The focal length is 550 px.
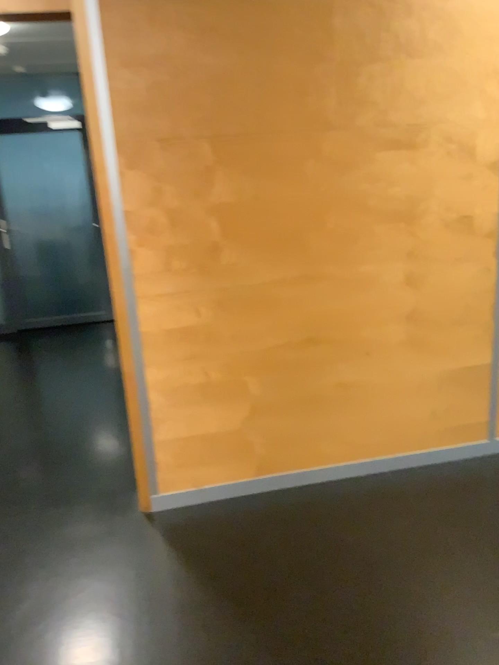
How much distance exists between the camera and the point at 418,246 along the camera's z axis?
242 cm

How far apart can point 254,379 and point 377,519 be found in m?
0.76

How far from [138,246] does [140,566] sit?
122cm

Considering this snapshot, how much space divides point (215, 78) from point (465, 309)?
1.50 meters

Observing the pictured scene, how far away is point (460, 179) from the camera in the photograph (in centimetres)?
239

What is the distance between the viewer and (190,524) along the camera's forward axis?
2.30 meters

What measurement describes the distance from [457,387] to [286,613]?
4.52 feet

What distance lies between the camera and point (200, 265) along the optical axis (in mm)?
2240

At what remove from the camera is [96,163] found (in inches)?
81.1

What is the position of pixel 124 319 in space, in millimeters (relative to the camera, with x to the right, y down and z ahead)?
(-499, -23, 2234)

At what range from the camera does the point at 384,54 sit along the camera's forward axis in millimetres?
2180

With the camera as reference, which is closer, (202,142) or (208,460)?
(202,142)

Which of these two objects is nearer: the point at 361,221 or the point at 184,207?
the point at 184,207

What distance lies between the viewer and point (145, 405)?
2.33 metres

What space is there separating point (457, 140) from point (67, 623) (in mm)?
2359

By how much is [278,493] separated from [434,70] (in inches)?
75.1

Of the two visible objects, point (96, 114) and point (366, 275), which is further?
point (366, 275)

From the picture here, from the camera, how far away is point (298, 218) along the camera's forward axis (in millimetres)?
2279

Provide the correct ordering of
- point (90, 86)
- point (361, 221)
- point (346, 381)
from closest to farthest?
point (90, 86) < point (361, 221) < point (346, 381)

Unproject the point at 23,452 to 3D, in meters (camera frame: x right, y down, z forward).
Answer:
(-1.23, 0.70, 3.04)

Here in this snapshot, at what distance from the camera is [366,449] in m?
2.63

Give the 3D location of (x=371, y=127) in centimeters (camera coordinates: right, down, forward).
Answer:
(50, -80, 224)

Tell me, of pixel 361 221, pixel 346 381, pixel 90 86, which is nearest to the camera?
pixel 90 86
